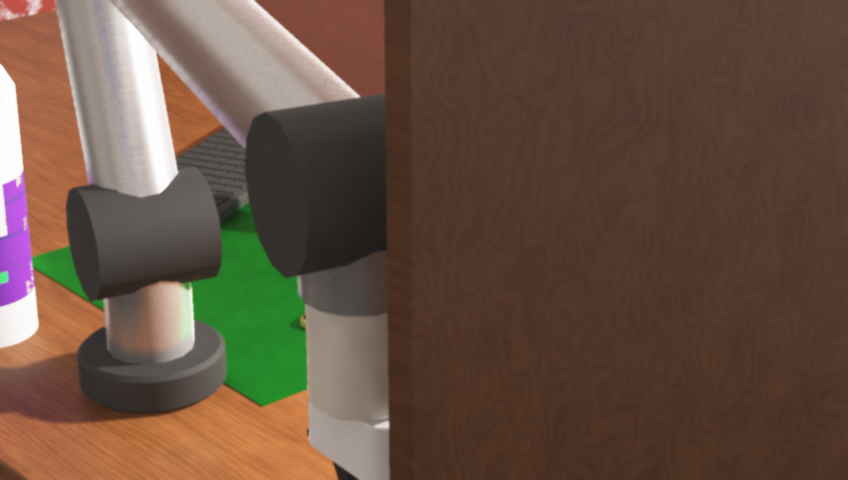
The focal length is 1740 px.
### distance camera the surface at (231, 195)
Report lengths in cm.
187

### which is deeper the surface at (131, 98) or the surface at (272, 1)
surface at (272, 1)

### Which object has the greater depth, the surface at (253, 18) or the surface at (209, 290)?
surface at (209, 290)

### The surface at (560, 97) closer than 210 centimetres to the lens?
yes

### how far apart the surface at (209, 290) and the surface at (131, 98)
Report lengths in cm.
31

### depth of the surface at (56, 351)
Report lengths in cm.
157

